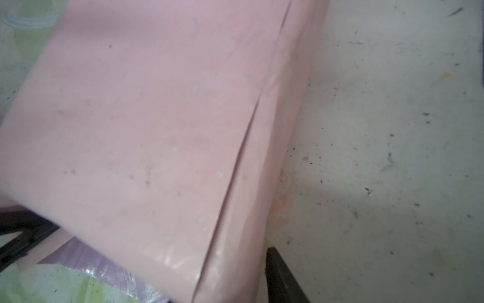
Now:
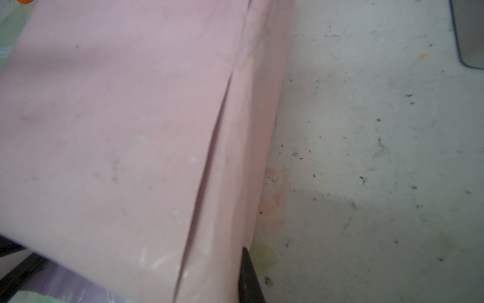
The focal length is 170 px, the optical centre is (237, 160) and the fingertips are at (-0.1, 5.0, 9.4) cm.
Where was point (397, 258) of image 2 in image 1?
[390, 267]
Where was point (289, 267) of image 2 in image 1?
[288, 262]
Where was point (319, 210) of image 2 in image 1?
[322, 214]
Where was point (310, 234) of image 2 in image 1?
[311, 235]
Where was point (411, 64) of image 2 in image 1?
[433, 82]
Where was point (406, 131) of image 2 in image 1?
[417, 149]
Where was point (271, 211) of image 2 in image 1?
[276, 209]
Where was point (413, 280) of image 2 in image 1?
[401, 288]
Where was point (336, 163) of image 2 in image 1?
[344, 172]
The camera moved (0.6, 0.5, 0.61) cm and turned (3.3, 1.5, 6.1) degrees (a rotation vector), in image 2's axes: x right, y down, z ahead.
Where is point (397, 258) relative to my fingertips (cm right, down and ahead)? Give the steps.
In image 1: (390, 267)
Lens distortion: small
Without the rotation = (390, 267) rotated by (-3.3, -1.5, -6.1) degrees = (398, 261)
Disparity in y = 261 - 258 = 3 px, too small to triangulate
Estimated depth: about 9.6 cm
Right of the camera: about 9.1 cm
Down from the camera: about 5.2 cm
Offset = (right, down, depth) - fingertips = (9.1, 5.2, 9.6) - (-0.1, 5.0, 9.4) = (9.2, 0.2, 0.2) cm
If I closed now, would that point be between the fingertips? no
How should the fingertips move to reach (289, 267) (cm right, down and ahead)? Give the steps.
In image 1: (288, 262)
Lens distortion: small
Without the rotation = (288, 262) rotated by (-3.3, -1.5, -6.1) degrees = (296, 269)
Disparity in x = 296 - 289 = 7 px, too small to triangulate
Estimated depth: about 10.5 cm
Right of the camera: about 3.2 cm
Down from the camera: about 6.2 cm
Offset = (right, down, depth) - fingertips = (3.2, 6.2, 10.5) - (-0.1, 5.0, 9.4) = (3.3, 1.2, 1.1) cm
If I closed now, would that point be between the fingertips? maybe
